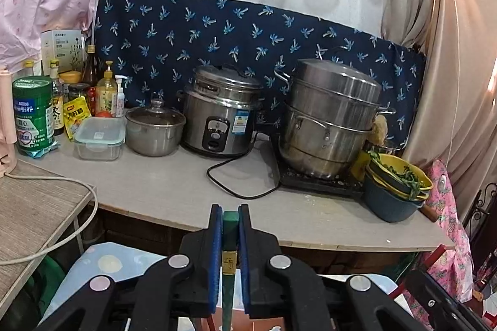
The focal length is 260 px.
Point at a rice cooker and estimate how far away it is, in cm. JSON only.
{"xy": [223, 99], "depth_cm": 73.9}
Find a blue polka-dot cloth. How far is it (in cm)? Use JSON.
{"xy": [116, 260], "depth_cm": 41.5}
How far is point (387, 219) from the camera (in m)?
0.642
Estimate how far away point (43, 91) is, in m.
0.532
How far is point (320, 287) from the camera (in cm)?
6.7
